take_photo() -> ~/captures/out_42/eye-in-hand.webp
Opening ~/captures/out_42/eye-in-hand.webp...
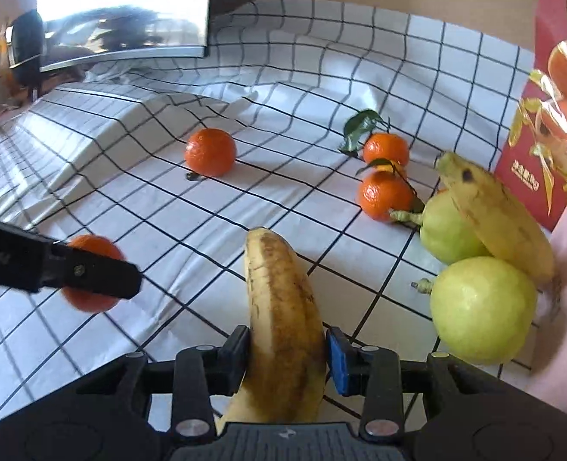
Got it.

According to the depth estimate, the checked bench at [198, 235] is 24.1 cm from the camera.
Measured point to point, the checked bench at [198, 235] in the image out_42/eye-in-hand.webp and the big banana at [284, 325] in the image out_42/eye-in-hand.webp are 13.7 cm apart.
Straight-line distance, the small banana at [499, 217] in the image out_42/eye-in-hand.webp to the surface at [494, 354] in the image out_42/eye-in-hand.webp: 7.0 cm.
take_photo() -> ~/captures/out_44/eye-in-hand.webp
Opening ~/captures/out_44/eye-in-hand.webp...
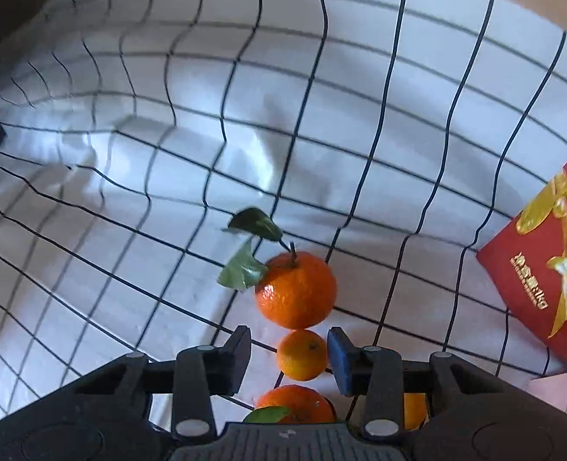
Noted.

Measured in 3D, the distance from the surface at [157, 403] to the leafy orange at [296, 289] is 11.2 cm.
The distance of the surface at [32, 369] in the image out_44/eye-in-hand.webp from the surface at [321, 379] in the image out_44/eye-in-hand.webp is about 22.2 cm.
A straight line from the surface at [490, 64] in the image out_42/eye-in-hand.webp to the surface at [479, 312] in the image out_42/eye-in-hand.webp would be 31.9 cm long.
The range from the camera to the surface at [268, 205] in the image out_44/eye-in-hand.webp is 20.7 cm.
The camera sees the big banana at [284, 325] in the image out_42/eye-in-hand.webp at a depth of 12.6 cm.
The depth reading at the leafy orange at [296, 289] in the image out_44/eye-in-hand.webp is 16.6 cm.
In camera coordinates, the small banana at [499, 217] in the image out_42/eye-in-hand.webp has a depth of 13.6 cm.
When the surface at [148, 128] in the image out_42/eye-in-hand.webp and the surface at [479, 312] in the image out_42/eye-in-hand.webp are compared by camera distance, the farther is the surface at [148, 128] in the image out_42/eye-in-hand.webp.
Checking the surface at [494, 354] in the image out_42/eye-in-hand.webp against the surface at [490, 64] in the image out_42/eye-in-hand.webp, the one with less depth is the surface at [494, 354] in the image out_42/eye-in-hand.webp.
